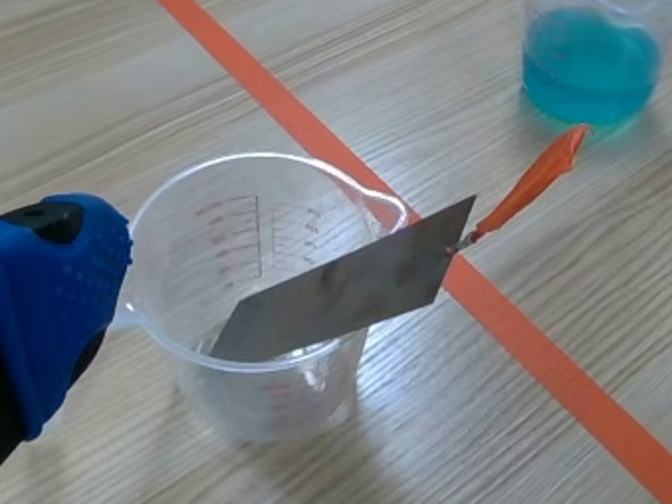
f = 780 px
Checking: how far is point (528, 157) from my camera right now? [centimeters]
42.0

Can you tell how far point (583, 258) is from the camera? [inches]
14.9

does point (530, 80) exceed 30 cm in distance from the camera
yes

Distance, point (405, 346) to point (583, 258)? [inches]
4.0

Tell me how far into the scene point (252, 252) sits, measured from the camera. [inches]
12.9

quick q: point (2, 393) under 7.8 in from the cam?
yes

